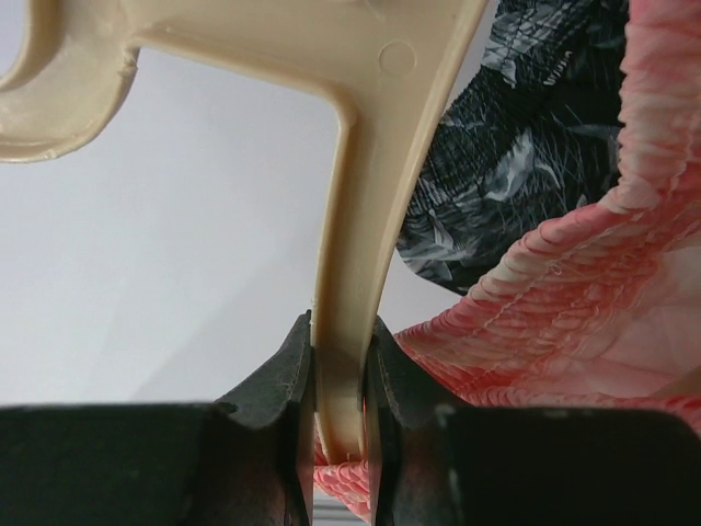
The camera's distance to the surface at (169, 136) comes out to 38 centimeters.
The distance of the surface at (24, 293) from the surface at (169, 136) is about 29 centimeters.
Seen from the camera, the surface at (213, 138) lies at a depth of 38 centimeters.
From the lens, the surface at (328, 297) is about 11 centimeters away.
The estimated depth of the surface at (24, 293) from the camera is 50 centimeters.
The distance from the surface at (213, 138) to the surface at (170, 367) is 35 centimeters.
